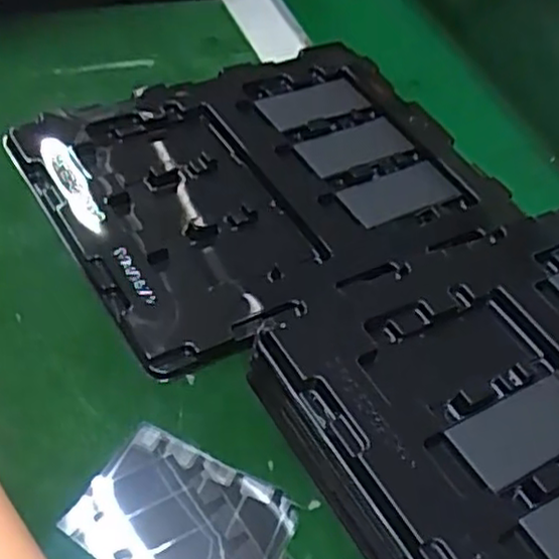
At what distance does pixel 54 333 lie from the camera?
0.379 m

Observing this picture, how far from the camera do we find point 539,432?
0.328 m

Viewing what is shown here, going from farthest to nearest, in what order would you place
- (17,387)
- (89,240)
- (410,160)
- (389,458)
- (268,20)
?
(268,20), (410,160), (89,240), (17,387), (389,458)

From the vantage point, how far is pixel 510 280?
0.393 meters

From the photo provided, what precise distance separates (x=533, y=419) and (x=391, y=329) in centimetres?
8.1

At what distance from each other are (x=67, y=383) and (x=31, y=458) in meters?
0.046

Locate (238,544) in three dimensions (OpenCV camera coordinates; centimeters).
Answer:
(-1.9, 12.3, 31.2)

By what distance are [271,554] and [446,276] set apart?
0.576 ft

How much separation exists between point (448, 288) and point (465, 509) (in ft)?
0.426

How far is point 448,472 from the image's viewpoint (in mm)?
305

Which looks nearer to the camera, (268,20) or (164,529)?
(164,529)

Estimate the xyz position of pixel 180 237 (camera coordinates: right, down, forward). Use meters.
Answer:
(-0.061, -0.024, 0.442)

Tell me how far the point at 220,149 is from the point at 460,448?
0.273m

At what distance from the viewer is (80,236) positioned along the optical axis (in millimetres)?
427

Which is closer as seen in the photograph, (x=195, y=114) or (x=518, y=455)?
(x=518, y=455)

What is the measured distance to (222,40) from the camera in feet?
1.996

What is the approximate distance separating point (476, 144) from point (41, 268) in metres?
0.494

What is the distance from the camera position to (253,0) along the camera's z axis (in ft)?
2.254

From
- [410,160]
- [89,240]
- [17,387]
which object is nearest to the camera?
[17,387]

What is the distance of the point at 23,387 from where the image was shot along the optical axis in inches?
14.09

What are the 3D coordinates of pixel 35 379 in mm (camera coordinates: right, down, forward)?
(-127, 52, 360)

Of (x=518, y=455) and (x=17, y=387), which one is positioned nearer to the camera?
(x=518, y=455)

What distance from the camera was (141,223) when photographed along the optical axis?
1.416ft
